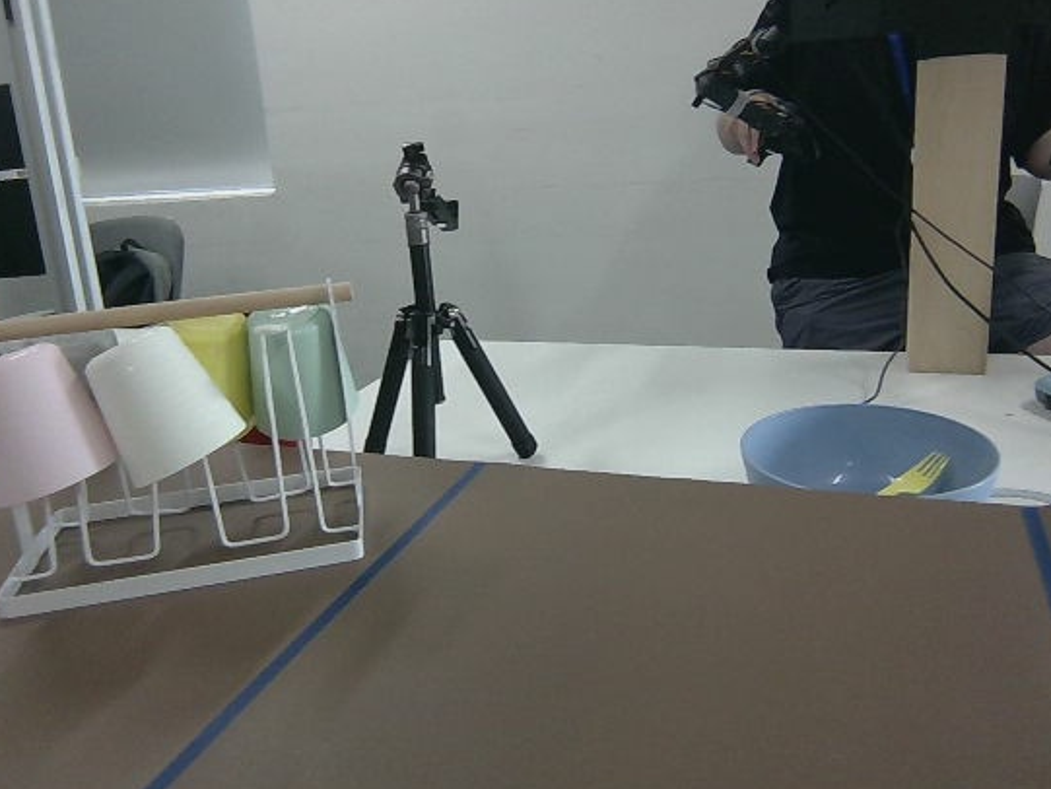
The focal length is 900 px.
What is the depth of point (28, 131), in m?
0.759
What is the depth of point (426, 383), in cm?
88.0
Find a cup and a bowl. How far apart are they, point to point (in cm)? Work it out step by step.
Cup: pixel (37, 426), depth ~ 53.3 cm
Bowl: pixel (836, 447), depth ~ 79.7 cm
Offset across the image ~ 56.0 cm
Depth offset = 79.7 - 53.3 = 26.4 cm
Total distance = sqrt(offset across the image**2 + depth offset**2) = sqrt(56.0**2 + 26.4**2) = 61.9 cm
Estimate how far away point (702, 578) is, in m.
0.546
